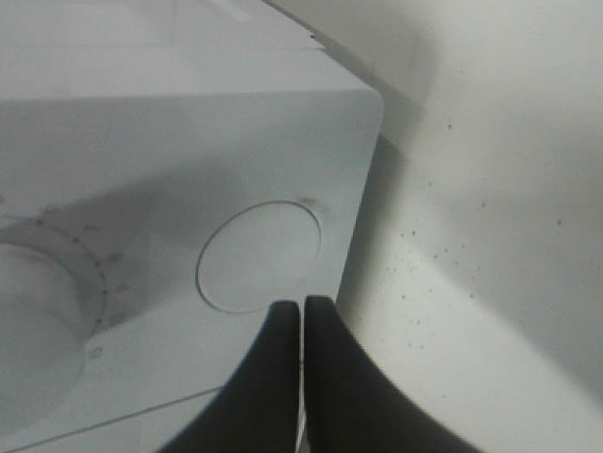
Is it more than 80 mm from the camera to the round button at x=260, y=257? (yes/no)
Yes.

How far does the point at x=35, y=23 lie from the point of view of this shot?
122 mm.

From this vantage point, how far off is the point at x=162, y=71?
111 mm.

